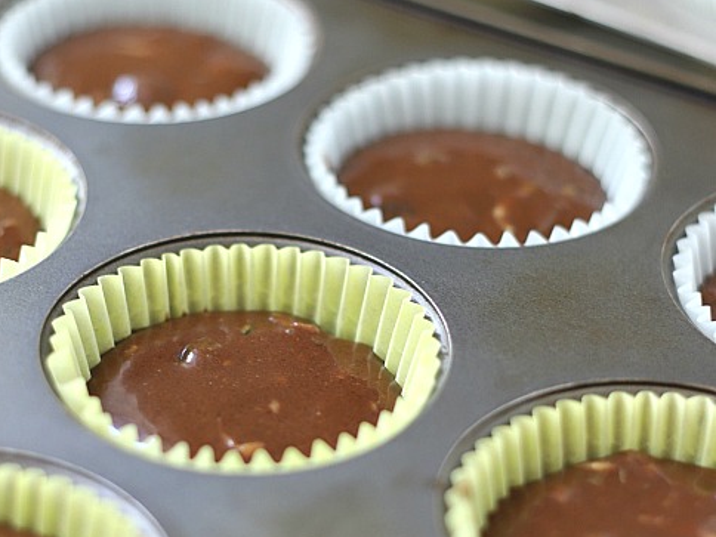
what length is the dark brown batter at (241, 382)
Answer:
5.5 cm
How much does the cupcake liner at (246, 287) measure along its longest side?
Answer:
7.1 cm
Longest side of the white paper liner at (487, 113) — how long?
Answer:
6.8 cm
I want the one farther from the camera, the dark brown batter at (241, 382) or the white paper liner at (487, 113).
Answer:
the white paper liner
